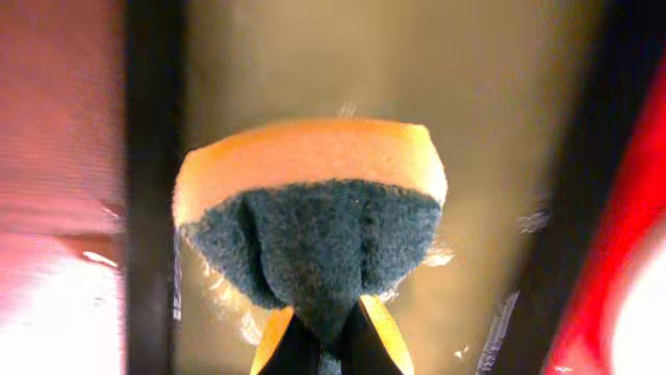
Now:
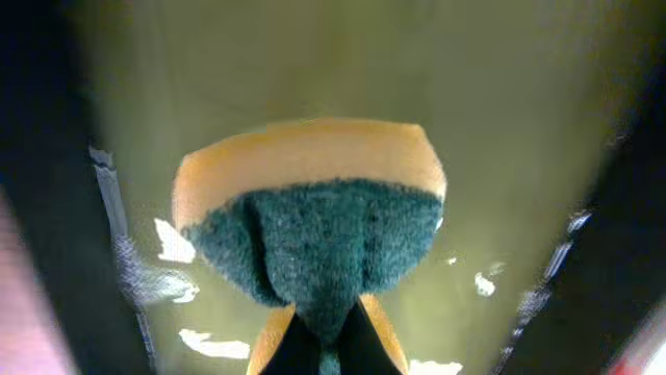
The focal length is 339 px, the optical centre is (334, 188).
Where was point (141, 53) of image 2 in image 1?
[216, 40]
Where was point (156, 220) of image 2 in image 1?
hidden
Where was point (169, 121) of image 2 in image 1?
[228, 100]
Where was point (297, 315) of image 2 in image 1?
on the gripper
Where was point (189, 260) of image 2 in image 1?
hidden
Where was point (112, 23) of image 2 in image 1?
[197, 14]
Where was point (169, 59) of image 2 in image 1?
[239, 46]
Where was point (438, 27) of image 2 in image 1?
[452, 34]
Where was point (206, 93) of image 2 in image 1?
[266, 76]
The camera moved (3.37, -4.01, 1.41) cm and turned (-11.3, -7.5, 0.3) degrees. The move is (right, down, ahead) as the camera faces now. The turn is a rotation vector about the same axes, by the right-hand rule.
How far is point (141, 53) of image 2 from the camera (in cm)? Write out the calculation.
In image 1: (216, 40)
Lens distortion: small
Corrected for the turn = (216, 40) rotated by (11.3, 7.5, -0.3) degrees = (253, -40)
Parallax in x = 253 - 141 = 112 px
Pixels from centre = 253 - 334 = -81 px
Depth = (focal length · move right - pixels from centre · move ahead) / parallax = (339 · 3.37 - (-81) · 1.41) / 112 = (1142.43 - (-114.21)) / 112 = 1256.64 / 112 = 11.2 cm
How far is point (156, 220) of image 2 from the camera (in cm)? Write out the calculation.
In image 1: hidden, so can't triangulate
Estimated depth ≈ 14.4 cm
